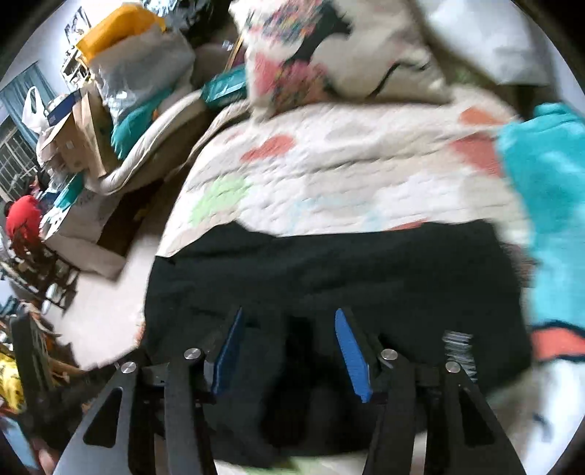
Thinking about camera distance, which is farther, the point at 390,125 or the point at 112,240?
the point at 112,240

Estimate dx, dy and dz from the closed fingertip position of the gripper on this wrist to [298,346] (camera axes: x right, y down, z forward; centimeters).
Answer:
(0.5, 3.3, 2.5)

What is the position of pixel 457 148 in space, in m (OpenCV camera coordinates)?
(0.223, -0.136, 0.212)

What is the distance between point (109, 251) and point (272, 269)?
1190 millimetres

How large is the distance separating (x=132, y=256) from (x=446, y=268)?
128.0 cm

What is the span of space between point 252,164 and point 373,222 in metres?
0.21

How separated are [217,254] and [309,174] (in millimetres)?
157

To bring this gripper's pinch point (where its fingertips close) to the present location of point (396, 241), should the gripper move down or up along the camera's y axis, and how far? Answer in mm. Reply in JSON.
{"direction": "up", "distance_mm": 44}

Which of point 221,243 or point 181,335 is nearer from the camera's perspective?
point 181,335

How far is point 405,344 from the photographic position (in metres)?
0.13

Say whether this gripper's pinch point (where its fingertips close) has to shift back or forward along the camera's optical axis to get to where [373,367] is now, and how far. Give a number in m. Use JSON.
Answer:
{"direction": "back", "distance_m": 0.060}

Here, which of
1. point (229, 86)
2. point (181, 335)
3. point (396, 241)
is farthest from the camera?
point (229, 86)

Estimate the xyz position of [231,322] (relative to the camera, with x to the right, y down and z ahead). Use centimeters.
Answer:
(-2.7, 3.3, 9.8)

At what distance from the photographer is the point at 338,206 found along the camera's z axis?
24.3 cm

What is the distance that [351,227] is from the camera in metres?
0.23

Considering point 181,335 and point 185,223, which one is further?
point 185,223

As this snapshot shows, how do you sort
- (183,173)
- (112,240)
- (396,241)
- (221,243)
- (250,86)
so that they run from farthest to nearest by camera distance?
(183,173), (112,240), (250,86), (221,243), (396,241)

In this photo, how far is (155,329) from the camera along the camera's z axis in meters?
0.19

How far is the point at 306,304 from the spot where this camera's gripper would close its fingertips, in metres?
0.04

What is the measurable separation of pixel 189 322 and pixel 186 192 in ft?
0.92

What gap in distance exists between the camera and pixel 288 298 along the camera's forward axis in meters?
0.18

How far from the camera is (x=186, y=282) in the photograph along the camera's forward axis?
0.21 metres

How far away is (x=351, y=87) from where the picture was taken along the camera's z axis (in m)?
0.30

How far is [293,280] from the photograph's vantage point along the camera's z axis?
18.2 cm

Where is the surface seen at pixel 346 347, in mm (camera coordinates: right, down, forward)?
(26, 44, 93)

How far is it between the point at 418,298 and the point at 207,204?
302 mm

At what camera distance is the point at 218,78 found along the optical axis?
1.511 ft
